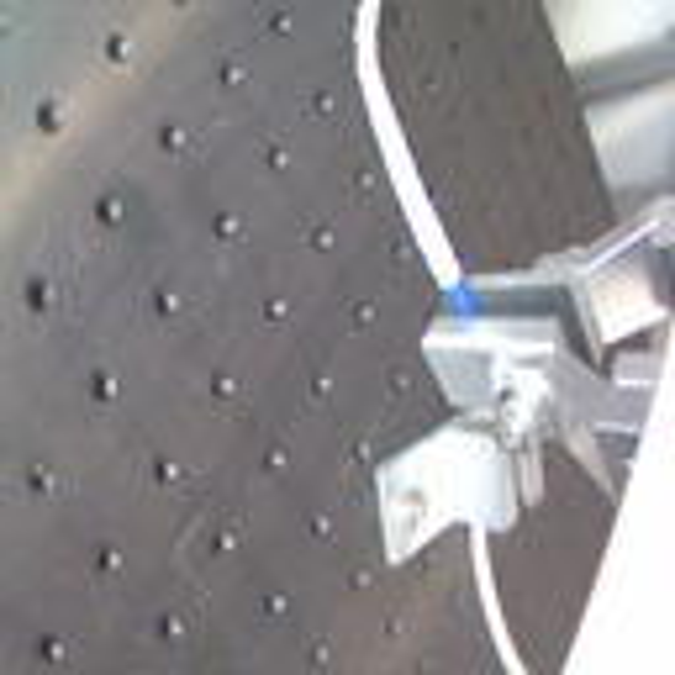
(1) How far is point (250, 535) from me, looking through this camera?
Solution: 0.165 metres from the camera.
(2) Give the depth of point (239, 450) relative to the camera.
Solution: It's roughly 0.163 metres from the lens.
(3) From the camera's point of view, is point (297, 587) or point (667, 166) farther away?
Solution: Point (667, 166) lies farther out.
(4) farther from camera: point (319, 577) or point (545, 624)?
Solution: Point (545, 624) is further away.
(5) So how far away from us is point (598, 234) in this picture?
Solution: Its depth is about 0.298 metres.
